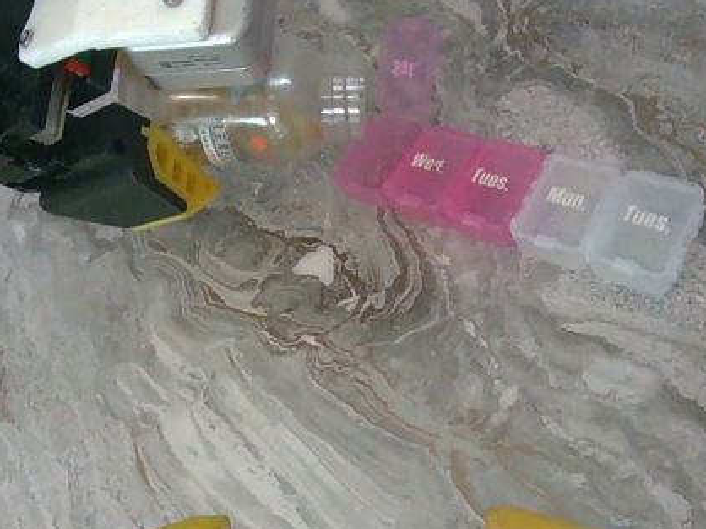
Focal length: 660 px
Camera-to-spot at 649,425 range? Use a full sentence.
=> From the viewpoint of this photo, the spot at 649,425 is 21.1 centimeters away.
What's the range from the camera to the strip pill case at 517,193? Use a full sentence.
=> From where the picture was taken, the strip pill case at 517,193 is about 25.0 centimeters away.
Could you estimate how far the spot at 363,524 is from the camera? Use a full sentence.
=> The spot at 363,524 sits 22.4 centimeters from the camera.
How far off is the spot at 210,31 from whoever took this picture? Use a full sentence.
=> The camera is separated from the spot at 210,31 by 18.9 centimeters.
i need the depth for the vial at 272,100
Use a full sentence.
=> From the lens, the vial at 272,100 is about 24.9 centimeters away.
